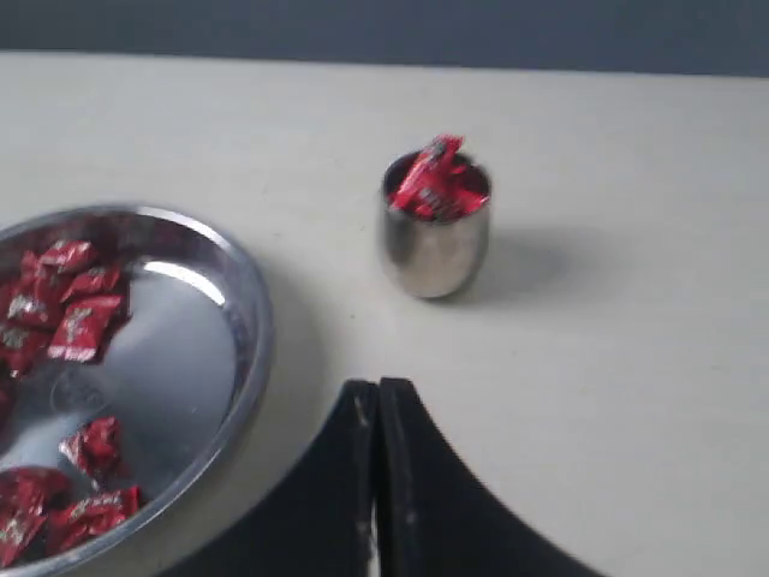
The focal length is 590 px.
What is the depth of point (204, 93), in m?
0.61
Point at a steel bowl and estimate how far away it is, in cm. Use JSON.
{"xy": [183, 373], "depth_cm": 37.2}
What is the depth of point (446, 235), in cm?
34.7
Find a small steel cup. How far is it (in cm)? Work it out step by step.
Location: (434, 259)
Opposite edges: (380, 224), (488, 227)
Size in the image = sqrt((488 - 380)^2 + (227 - 224)^2) = 108 px
Physical size ≈ 6.7 cm
Distance from the camera = focal length * physical size / size in the image = 590 * 6.7 / 108 = 36.6 cm
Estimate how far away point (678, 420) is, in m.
0.34
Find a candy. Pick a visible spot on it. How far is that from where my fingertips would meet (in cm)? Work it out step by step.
Where the fingertips would meet: at (380, 421), depth ≈ 12.0 cm
Candy: at (78, 337), depth ≈ 37.8 cm
Forward = object depth - fingertip depth = 37.8 - 12.0 = 25.8 cm
Right of the fingertips ≈ -19.2 cm
Down from the fingertips ≈ 1.4 cm
Distance = sqrt(forward^2 + right^2 + down^2) = sqrt(25.8^2 + (-19.2)^2 + 1.4^2) = 32.2 cm
